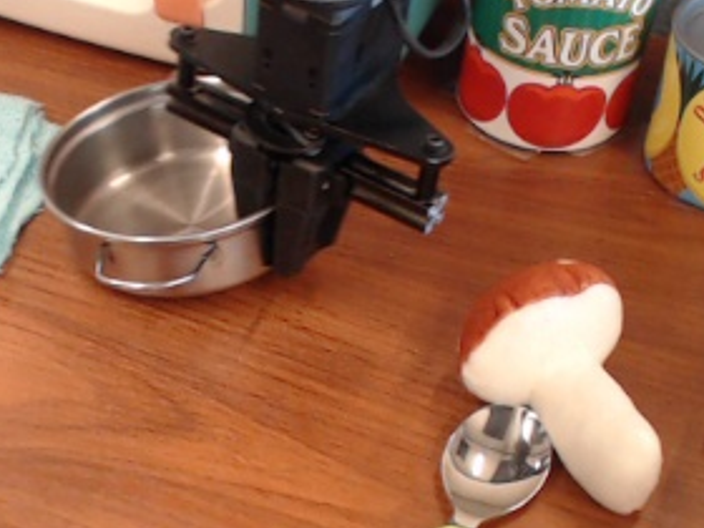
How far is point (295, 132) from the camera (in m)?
0.485
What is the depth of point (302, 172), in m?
0.475
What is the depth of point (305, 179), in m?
0.476
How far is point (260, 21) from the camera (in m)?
0.451
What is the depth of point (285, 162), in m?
0.501
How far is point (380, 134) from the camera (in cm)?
45.7
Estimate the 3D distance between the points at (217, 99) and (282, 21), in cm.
5.3
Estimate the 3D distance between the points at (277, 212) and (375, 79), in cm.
6.1
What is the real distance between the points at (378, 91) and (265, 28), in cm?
4.3
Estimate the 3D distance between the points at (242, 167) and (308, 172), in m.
0.026
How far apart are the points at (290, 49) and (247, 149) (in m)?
0.042
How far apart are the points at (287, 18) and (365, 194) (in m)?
0.063
